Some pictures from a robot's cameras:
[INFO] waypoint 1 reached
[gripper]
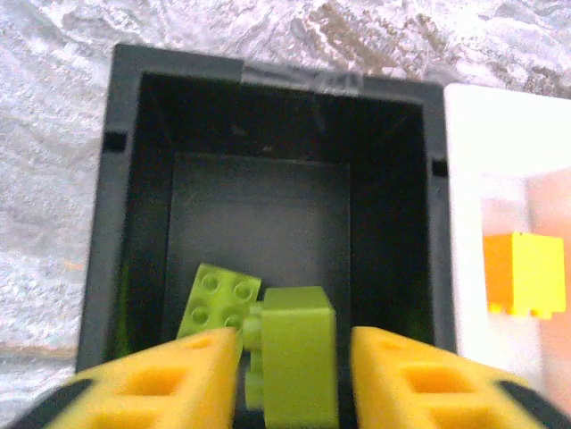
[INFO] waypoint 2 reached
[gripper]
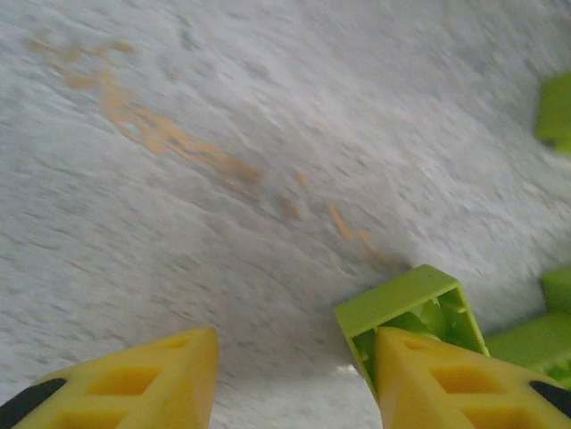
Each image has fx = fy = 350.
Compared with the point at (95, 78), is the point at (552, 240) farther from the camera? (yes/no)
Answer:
yes
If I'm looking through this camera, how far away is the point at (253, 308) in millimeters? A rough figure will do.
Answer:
106mm
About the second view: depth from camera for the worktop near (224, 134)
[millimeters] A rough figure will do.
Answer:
101mm
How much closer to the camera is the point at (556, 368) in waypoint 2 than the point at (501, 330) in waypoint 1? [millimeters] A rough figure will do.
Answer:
106mm
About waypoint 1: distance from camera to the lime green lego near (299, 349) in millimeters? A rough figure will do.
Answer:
92mm
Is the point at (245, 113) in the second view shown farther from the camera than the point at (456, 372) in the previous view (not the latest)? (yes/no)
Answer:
yes
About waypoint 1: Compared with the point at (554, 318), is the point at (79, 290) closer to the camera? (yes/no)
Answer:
yes
